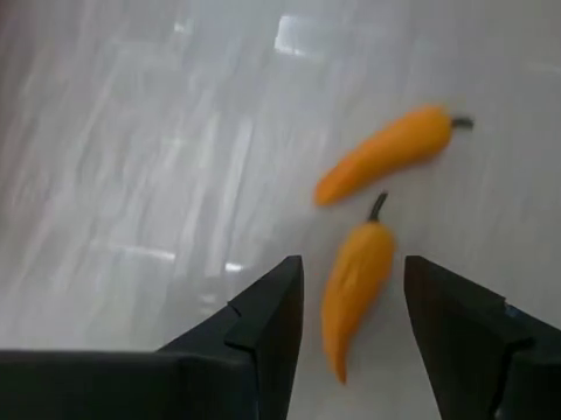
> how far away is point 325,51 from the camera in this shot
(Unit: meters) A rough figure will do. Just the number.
0.14
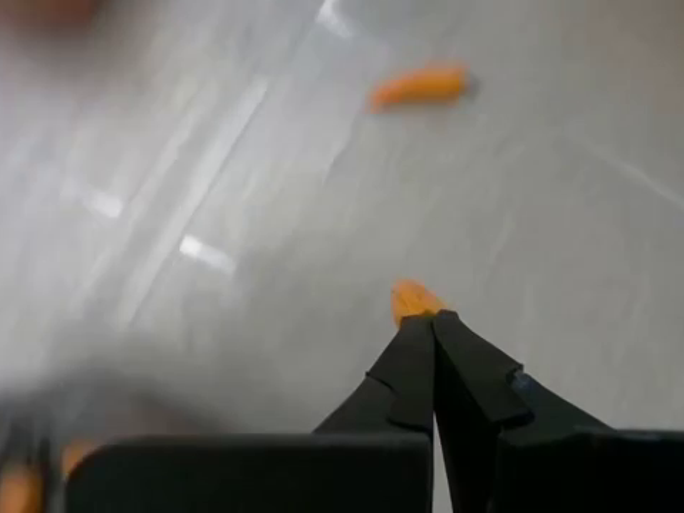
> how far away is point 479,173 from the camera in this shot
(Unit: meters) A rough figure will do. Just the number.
0.26
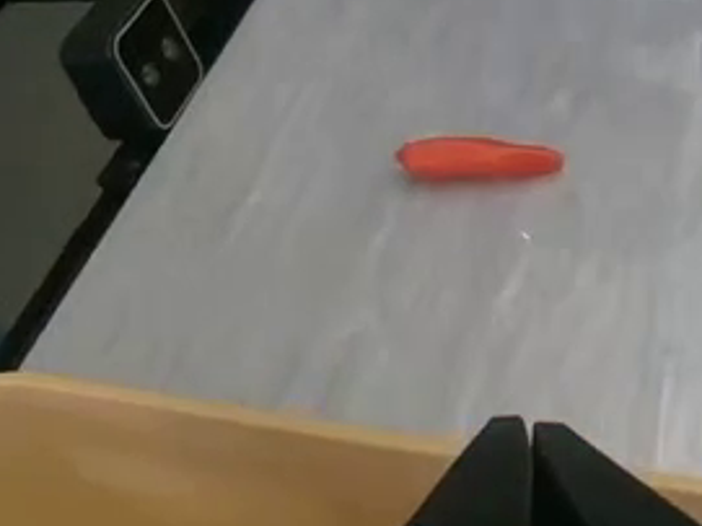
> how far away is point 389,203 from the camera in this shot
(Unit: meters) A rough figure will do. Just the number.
0.31
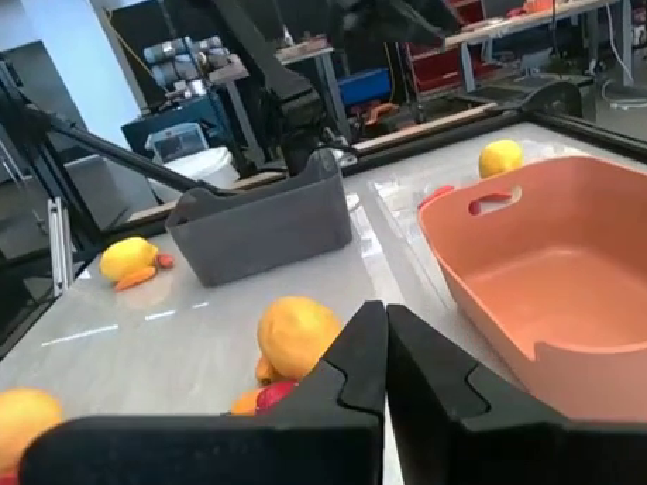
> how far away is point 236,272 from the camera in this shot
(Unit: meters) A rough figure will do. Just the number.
0.50
